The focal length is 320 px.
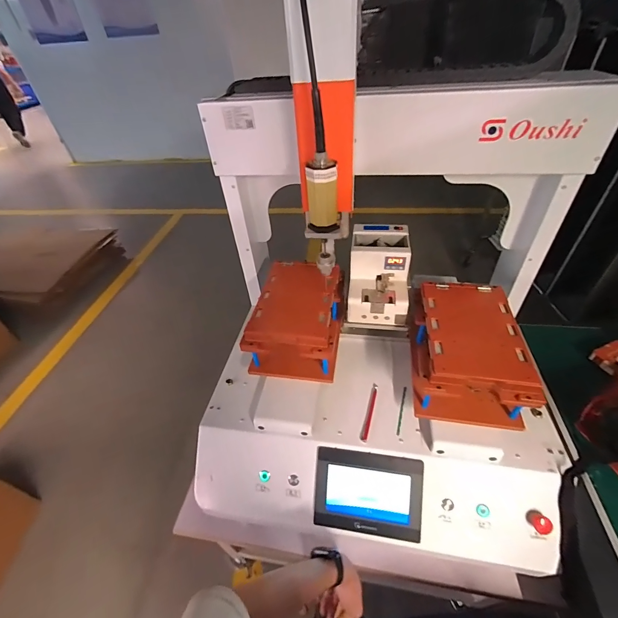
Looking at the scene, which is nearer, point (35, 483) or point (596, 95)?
point (596, 95)

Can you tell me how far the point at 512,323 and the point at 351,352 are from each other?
33.5 cm

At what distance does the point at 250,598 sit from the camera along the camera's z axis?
396mm

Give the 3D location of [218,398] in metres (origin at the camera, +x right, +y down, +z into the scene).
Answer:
(-0.204, 0.202, 0.735)

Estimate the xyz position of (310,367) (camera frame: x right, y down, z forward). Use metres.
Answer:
(0.004, 0.127, 0.712)

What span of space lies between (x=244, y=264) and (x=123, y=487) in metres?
1.15

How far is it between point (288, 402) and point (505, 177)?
0.65 m

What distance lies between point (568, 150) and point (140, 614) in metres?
1.76

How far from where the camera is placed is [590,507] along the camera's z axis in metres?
0.53

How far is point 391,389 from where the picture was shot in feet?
2.35

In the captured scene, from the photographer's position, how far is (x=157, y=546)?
1.23 meters

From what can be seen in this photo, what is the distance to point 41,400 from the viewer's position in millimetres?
1567

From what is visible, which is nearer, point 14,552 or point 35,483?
point 14,552

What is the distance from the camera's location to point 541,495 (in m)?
0.56

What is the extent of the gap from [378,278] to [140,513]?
1.32 meters

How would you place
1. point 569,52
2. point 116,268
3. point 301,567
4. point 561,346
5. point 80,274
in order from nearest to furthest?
point 301,567, point 561,346, point 569,52, point 80,274, point 116,268

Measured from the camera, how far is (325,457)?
0.63 m

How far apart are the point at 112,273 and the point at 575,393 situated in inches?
97.68

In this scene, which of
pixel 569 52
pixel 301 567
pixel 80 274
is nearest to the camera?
pixel 301 567

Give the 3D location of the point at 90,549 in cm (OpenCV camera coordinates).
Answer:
(-77.7, 85.7, 116.8)

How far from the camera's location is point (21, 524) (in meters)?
1.13

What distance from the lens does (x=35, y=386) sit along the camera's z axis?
5.241 feet
